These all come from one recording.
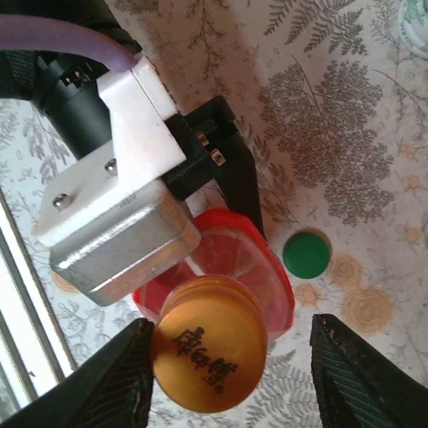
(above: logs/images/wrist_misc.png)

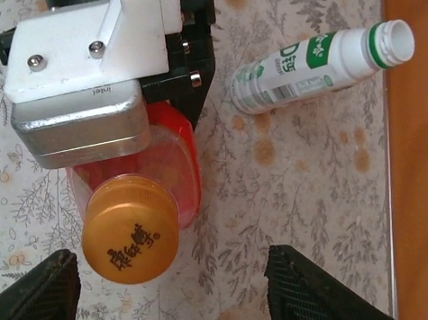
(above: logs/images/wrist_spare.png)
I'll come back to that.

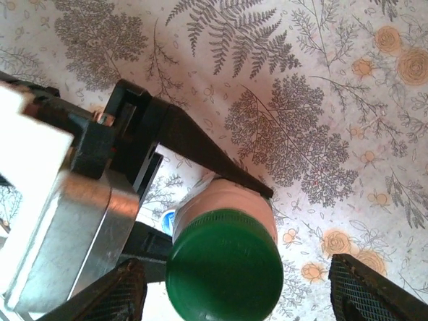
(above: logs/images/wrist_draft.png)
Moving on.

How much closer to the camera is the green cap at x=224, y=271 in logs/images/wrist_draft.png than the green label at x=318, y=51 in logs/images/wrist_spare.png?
23.3 centimeters.
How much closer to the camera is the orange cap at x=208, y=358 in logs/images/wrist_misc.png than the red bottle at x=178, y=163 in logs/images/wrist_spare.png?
5.5 centimeters.
